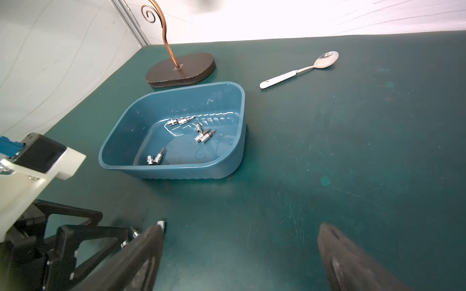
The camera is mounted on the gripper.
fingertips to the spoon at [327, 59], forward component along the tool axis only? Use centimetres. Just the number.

35.4

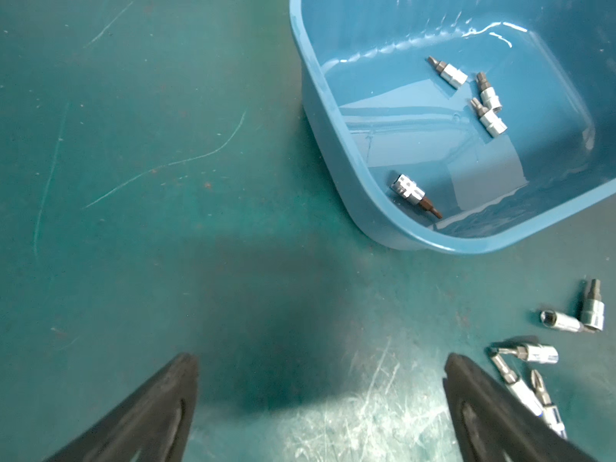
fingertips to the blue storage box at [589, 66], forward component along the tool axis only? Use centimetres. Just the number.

16.3

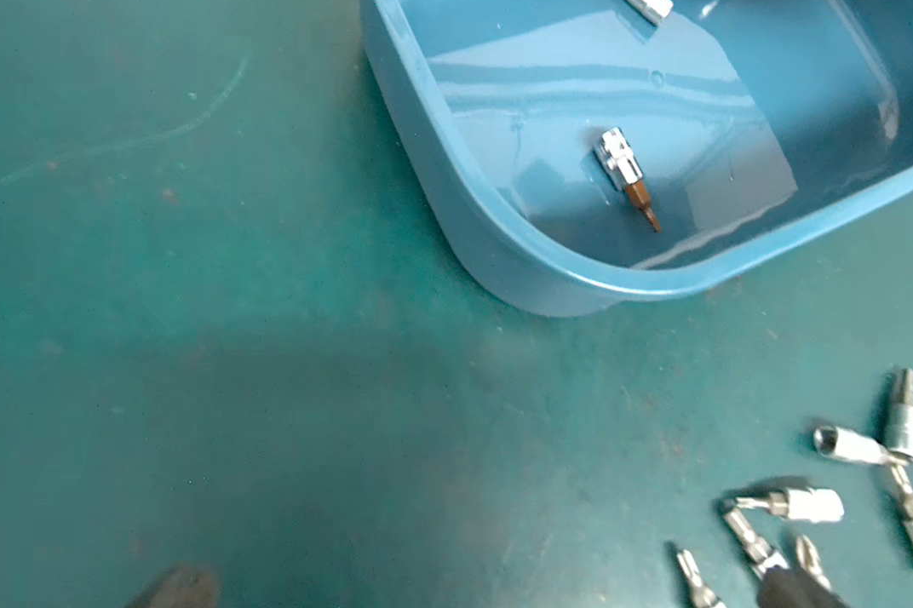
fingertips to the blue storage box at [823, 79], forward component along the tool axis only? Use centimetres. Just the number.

19.9

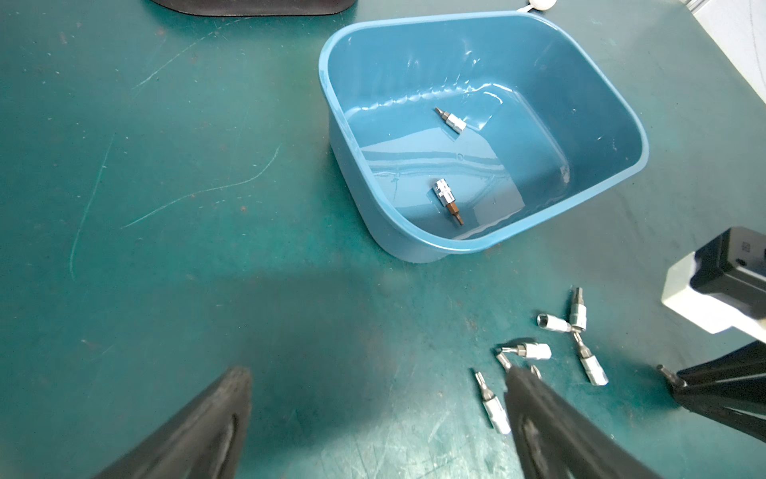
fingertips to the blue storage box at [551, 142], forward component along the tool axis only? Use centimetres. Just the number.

21.7

